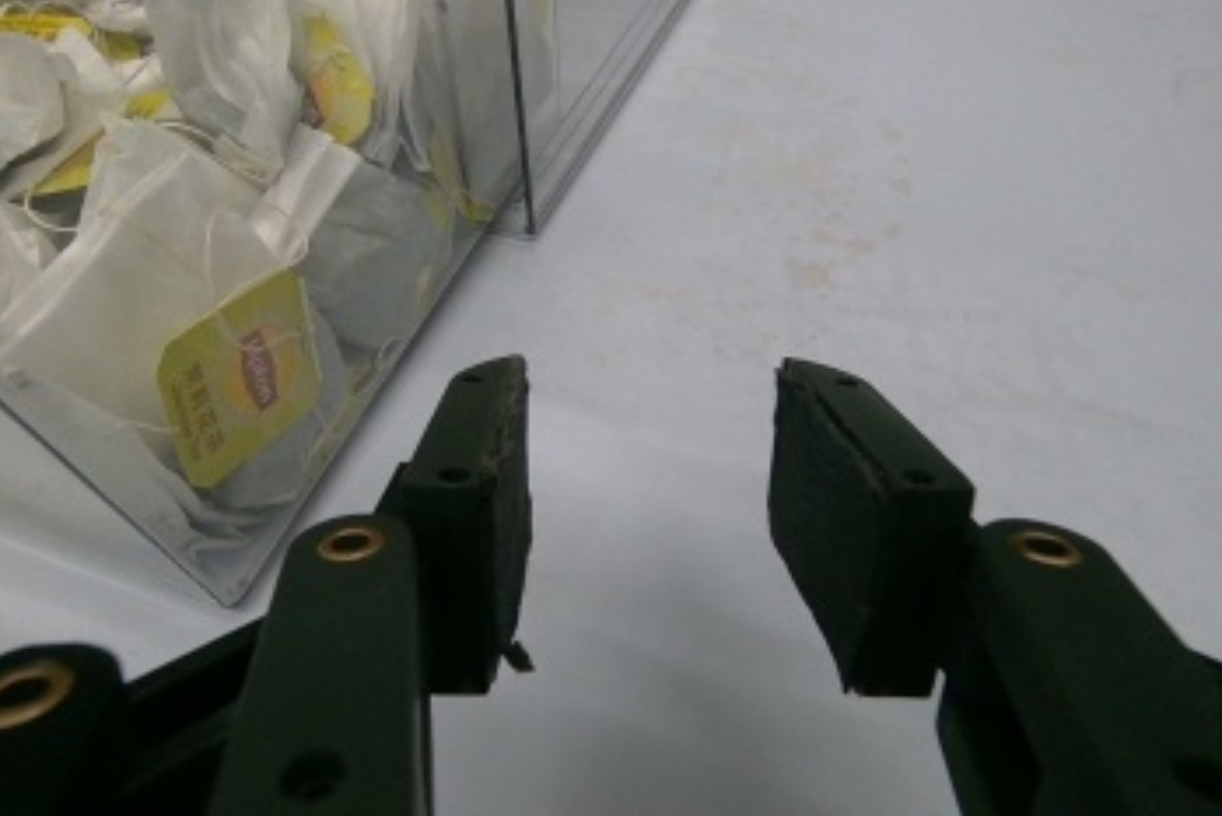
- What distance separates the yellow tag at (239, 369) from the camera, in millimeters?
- Its depth is about 122 mm.
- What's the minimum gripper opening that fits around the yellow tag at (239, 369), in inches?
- My estimate is 1 in.
